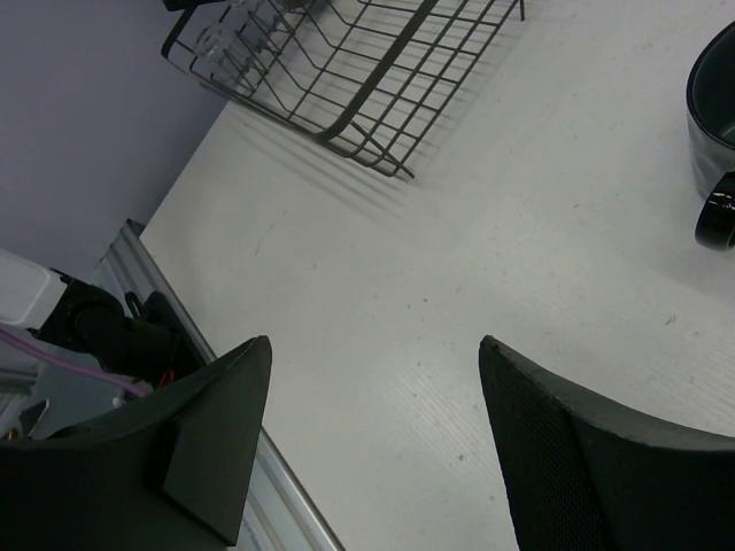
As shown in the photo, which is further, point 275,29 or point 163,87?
point 163,87

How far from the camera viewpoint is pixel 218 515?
0.328 ft

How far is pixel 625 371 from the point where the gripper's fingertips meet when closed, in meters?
0.202

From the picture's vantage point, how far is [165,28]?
60.7 cm

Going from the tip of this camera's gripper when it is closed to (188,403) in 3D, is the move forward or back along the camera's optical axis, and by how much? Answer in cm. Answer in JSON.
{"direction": "back", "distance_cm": 6.1}

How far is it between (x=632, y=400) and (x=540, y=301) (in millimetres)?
85

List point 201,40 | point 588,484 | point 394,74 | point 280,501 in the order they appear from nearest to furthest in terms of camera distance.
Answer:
point 588,484 < point 280,501 < point 394,74 < point 201,40

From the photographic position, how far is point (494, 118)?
390mm

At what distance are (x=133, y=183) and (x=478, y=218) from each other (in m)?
0.559

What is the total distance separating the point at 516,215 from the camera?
34.9cm

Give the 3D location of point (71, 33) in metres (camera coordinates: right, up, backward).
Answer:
(-0.376, 0.307, -0.551)

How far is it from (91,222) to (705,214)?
2.451 ft

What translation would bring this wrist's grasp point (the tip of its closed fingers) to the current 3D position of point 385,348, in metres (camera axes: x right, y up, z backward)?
(0.009, -0.037, -0.226)

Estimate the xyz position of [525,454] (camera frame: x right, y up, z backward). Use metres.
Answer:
(0.034, -0.039, -0.102)

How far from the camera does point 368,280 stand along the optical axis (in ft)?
1.343

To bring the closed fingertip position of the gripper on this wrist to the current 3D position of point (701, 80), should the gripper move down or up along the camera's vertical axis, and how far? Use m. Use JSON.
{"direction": "up", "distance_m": 0.120}

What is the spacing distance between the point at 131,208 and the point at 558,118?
0.628 meters

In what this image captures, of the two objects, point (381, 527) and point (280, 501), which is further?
point (280, 501)

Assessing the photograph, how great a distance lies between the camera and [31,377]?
71.3cm

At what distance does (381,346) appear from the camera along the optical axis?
0.379 meters

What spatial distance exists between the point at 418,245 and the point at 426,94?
145mm

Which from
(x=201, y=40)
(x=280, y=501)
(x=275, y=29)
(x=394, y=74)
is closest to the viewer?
(x=280, y=501)

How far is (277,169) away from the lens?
542 mm

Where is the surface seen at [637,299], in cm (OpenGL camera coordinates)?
(16.5, -1.0, -28.4)

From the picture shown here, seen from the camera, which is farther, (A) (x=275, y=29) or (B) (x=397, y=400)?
(A) (x=275, y=29)

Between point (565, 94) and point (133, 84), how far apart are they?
0.564 m

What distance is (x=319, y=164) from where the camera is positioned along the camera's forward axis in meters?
0.499
